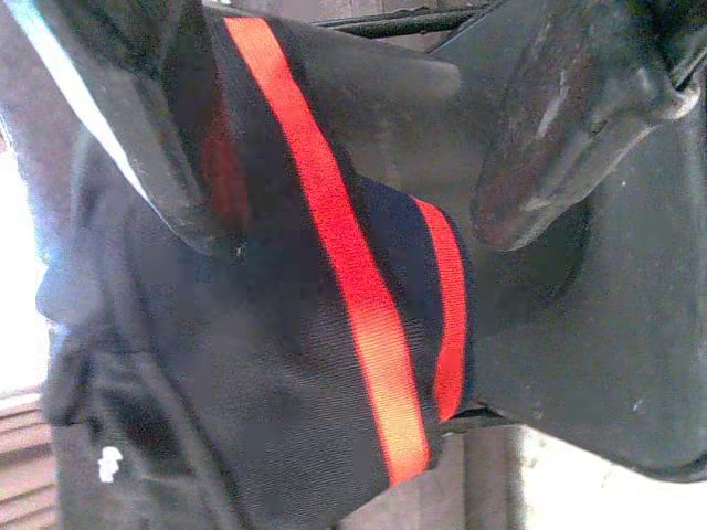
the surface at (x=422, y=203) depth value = 0.139 m
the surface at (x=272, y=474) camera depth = 0.124 m
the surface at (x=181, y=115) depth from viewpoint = 0.064 m
